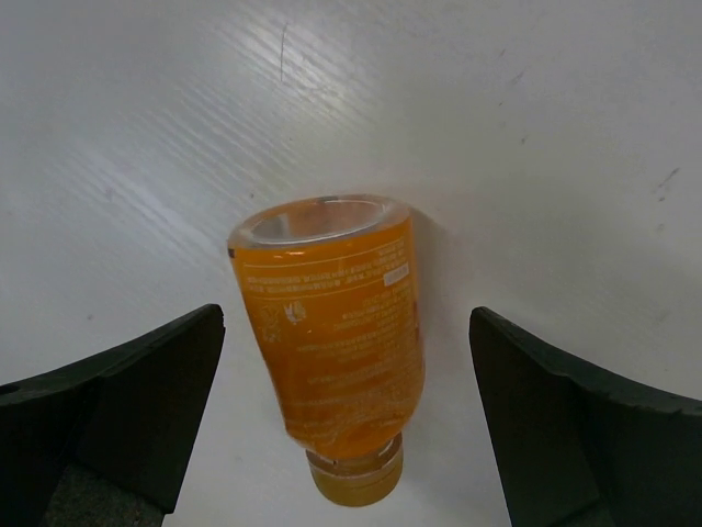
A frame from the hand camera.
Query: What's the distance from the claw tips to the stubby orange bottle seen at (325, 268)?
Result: 1.4 in
